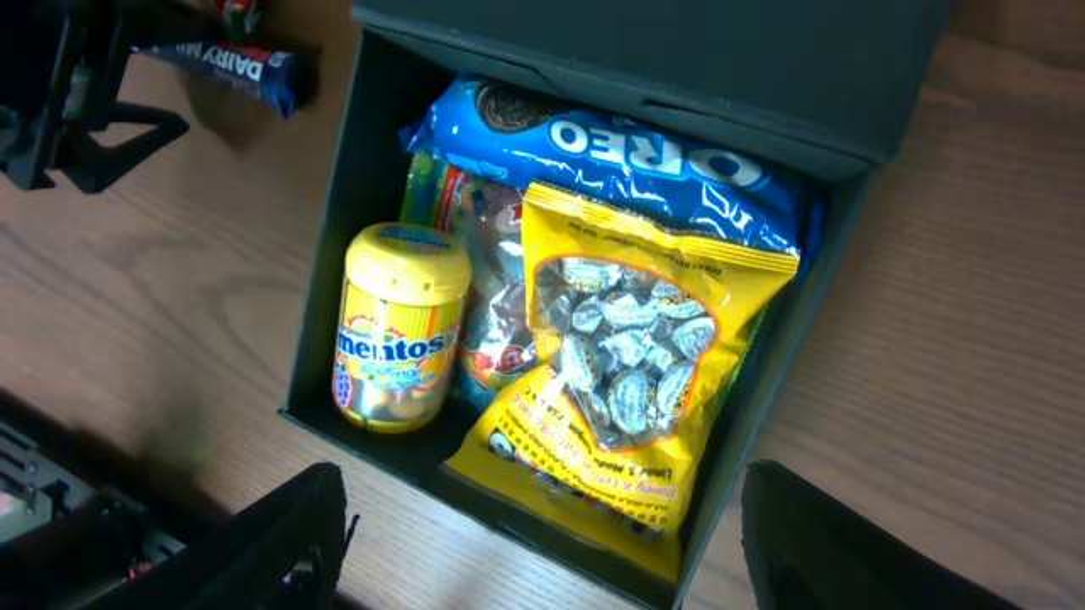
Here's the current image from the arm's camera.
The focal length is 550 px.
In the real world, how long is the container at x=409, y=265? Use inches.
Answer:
Approximately 3.9 inches.
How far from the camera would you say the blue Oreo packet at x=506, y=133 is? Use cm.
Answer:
I'd estimate 23.9 centimetres.
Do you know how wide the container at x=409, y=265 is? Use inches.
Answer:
About 2.1 inches, judging by the image.
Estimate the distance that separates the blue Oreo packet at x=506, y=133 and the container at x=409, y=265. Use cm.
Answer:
They're about 7.1 centimetres apart.
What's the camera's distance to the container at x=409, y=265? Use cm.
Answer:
The depth is 23.8 centimetres.
